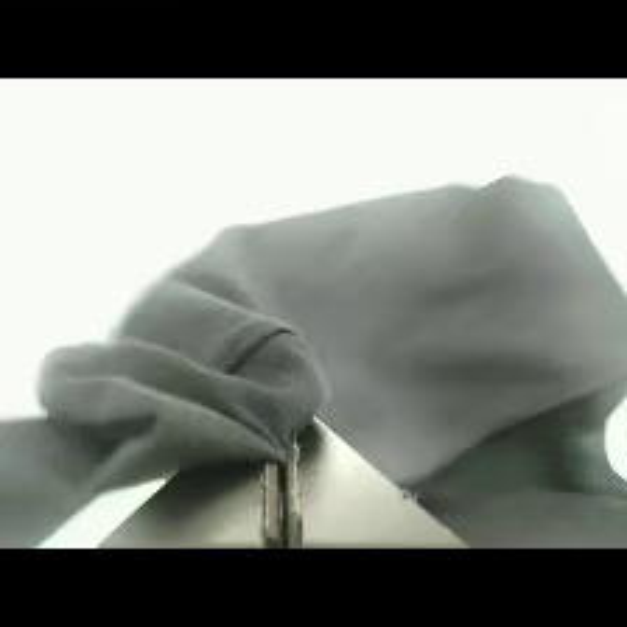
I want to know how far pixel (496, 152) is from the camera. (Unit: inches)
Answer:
Around 20.8 inches.
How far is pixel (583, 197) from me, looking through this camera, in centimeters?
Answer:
Looks like 60.8 centimeters.
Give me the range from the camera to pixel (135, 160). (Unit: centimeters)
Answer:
I'd estimate 33.2 centimeters.
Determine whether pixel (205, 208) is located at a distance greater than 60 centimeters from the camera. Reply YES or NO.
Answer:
NO
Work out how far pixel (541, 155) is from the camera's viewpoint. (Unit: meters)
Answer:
I'd estimate 0.569 meters.
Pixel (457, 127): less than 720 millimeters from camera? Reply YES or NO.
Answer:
YES
